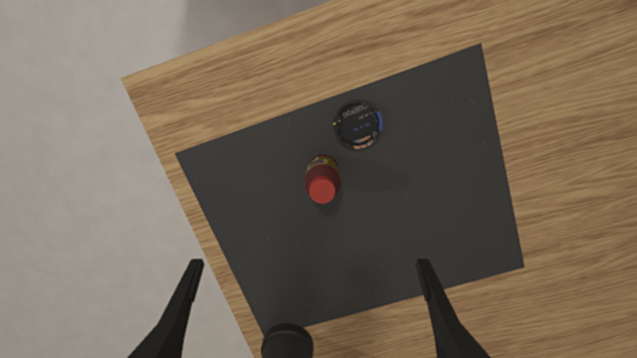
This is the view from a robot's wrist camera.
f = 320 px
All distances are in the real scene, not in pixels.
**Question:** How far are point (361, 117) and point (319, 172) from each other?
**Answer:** approximately 11 centimeters

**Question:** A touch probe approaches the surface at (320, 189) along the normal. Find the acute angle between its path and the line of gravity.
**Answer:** approximately 0 deg

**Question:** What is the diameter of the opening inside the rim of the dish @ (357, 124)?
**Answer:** approximately 6 centimeters

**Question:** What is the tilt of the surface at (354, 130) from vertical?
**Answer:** approximately 90 deg

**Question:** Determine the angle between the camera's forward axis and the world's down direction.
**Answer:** approximately 17 deg

